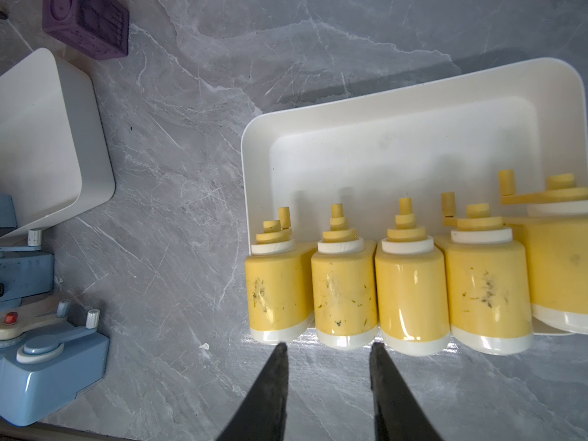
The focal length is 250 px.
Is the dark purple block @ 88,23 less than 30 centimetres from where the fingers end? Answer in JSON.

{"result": false}

